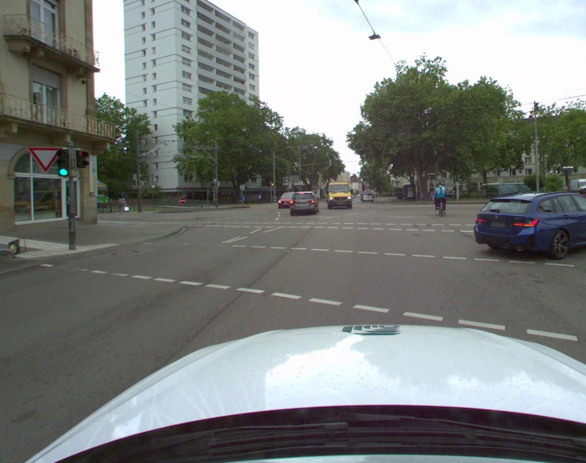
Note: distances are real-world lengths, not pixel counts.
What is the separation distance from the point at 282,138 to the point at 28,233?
56.0 m

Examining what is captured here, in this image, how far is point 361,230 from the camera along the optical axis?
43.4 ft

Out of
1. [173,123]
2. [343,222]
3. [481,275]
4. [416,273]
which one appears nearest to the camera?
[481,275]

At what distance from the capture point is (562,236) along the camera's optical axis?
6.67 metres

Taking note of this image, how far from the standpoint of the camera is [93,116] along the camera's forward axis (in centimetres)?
2145

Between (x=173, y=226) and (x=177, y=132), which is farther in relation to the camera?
(x=177, y=132)

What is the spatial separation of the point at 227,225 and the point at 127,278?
11.6m

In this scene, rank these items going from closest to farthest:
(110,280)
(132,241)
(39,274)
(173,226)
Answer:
1. (110,280)
2. (39,274)
3. (132,241)
4. (173,226)

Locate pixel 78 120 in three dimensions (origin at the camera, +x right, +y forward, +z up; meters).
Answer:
(-10.94, 20.67, 5.88)

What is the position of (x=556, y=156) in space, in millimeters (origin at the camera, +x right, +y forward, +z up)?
(48572, 55524, 13346)

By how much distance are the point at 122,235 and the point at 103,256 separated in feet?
19.7

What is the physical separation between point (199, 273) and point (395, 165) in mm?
61099

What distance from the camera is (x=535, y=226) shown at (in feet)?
21.1

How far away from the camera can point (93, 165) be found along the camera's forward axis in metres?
21.7

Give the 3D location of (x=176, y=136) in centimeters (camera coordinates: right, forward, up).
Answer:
(-2194, 7351, 1875)

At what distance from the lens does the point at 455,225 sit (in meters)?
13.0

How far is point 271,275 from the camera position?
7005 millimetres

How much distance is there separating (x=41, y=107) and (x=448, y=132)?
45.1 meters

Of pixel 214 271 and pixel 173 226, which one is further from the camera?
pixel 173 226

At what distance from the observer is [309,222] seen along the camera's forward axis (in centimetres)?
1838

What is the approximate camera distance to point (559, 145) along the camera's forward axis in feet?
170

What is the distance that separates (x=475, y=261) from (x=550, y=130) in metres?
69.6
